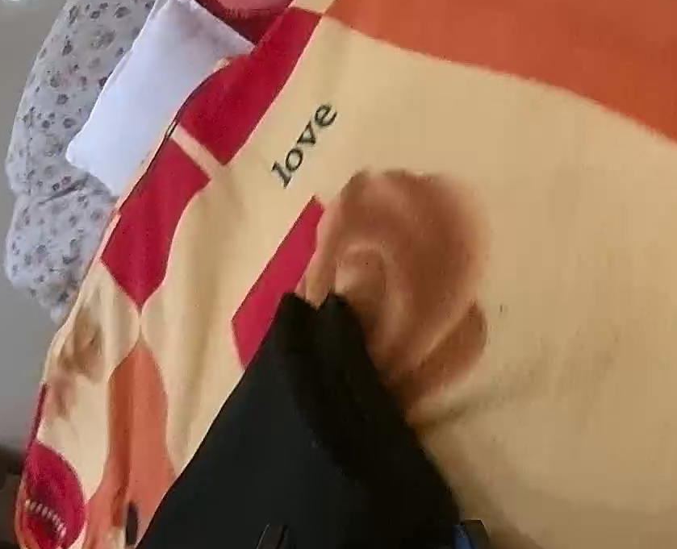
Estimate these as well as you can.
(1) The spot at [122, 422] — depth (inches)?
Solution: 14.0 in
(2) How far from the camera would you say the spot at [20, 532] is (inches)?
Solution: 27.0 in
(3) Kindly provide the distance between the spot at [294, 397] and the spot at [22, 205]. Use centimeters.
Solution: 117.4 cm
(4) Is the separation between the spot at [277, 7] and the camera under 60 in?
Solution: Yes
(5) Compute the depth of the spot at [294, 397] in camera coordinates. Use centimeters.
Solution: 15.0 cm
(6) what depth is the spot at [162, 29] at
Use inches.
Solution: 32.2 in
